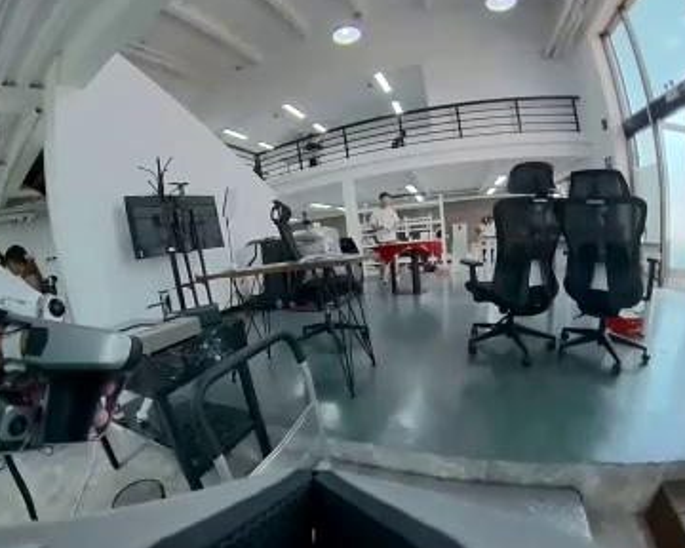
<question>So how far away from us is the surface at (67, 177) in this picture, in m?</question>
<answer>roughly 2.02 m</answer>
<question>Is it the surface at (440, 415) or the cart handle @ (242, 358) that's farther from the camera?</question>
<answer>the surface at (440, 415)</answer>
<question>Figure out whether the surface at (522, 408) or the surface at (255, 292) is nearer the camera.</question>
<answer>the surface at (522, 408)</answer>
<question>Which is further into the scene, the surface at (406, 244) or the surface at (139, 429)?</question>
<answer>the surface at (406, 244)</answer>
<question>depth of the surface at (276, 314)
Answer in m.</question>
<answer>roughly 3.80 m</answer>
